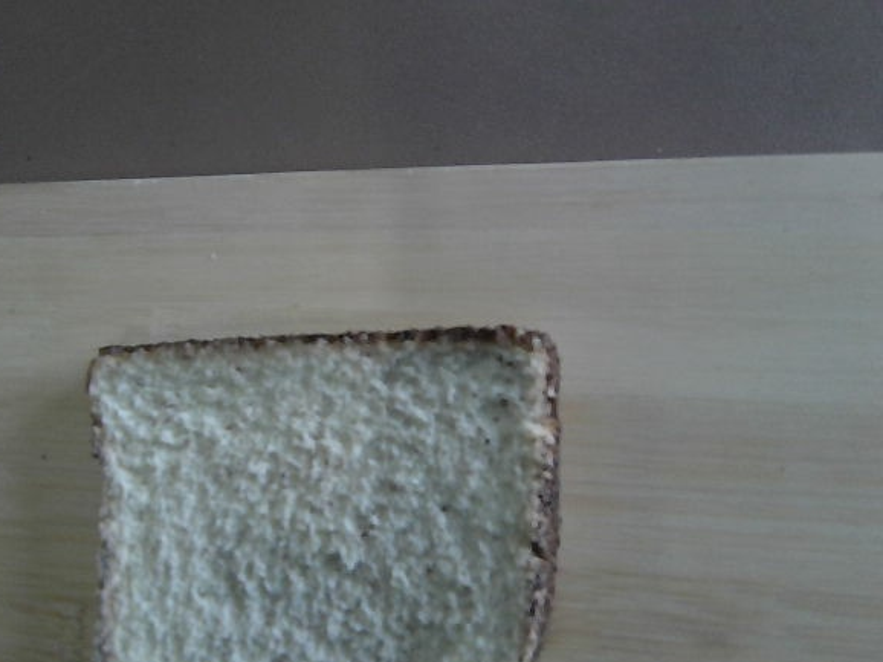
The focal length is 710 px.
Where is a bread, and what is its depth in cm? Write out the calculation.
Pixel: (327, 523)
Opposite edges: (102, 537), (556, 528)
Apparent size = √((556 − 102)² + (537 − 528)²) = 454 px
True size ≈ 9.4 cm
Distance from the camera = focal length × true size ÷ apparent size = 710 × 9.4 ÷ 454 = 14.7 cm
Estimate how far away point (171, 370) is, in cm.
15.4
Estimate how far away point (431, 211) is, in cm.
17.7
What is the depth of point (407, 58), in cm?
19.2
